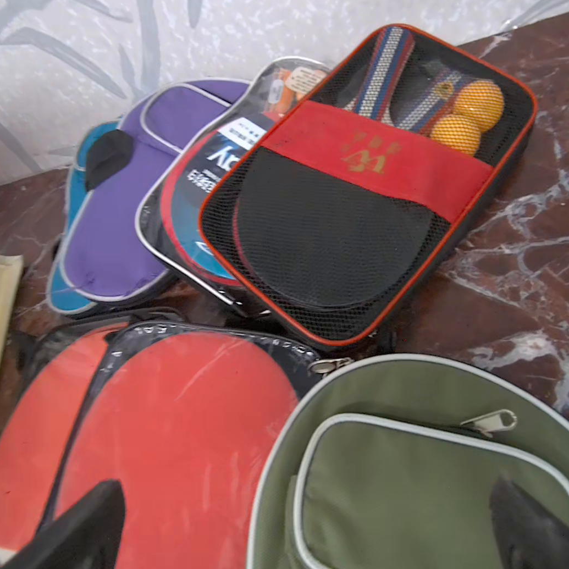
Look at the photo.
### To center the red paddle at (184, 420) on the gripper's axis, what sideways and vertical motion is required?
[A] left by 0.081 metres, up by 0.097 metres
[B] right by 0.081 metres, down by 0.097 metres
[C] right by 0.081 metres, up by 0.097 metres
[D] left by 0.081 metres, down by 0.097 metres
D

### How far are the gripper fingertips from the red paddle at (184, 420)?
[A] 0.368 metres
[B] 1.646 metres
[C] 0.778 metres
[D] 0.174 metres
D

